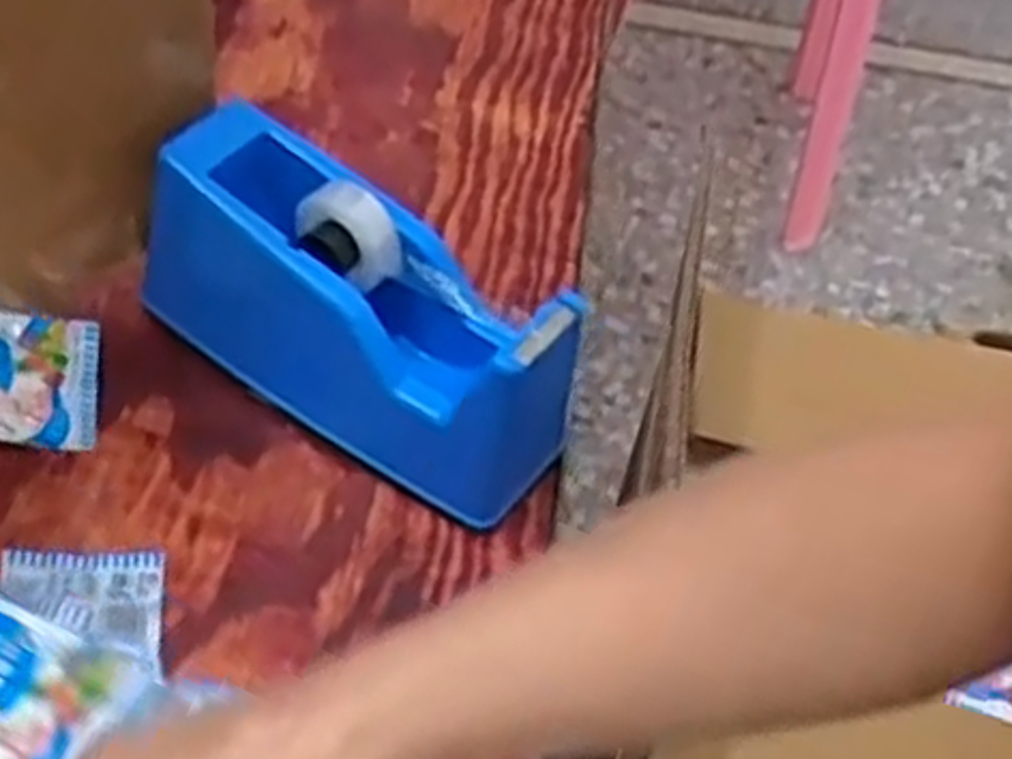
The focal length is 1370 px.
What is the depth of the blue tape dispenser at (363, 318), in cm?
61.6
